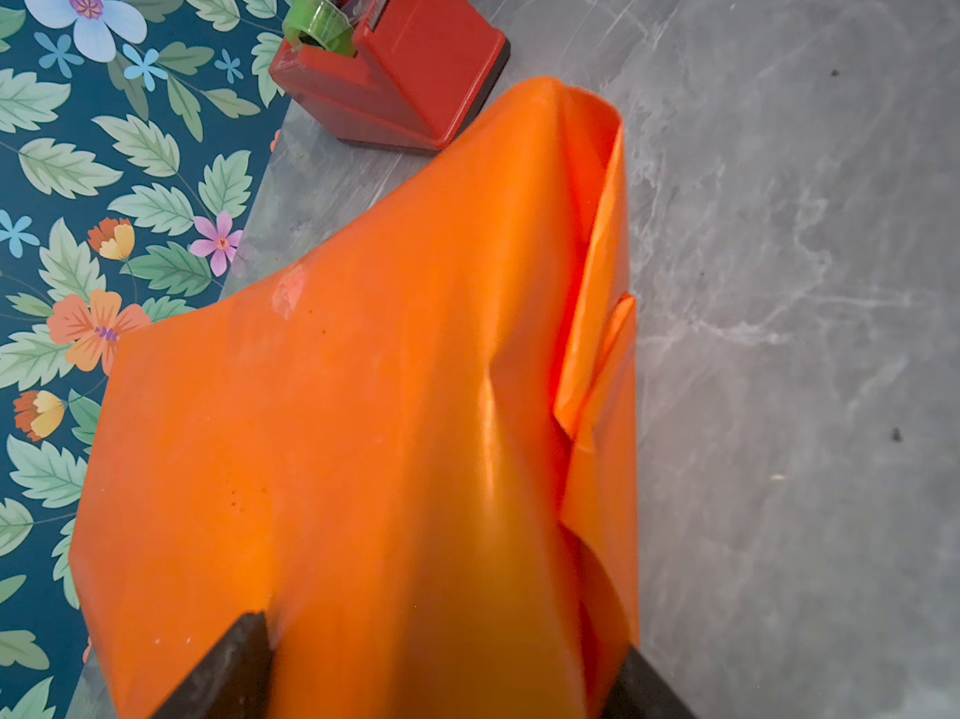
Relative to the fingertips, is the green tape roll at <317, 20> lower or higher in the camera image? The green tape roll at <317, 20> is higher in the camera image.
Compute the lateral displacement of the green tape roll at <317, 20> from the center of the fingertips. It comes to 5.6 cm left.
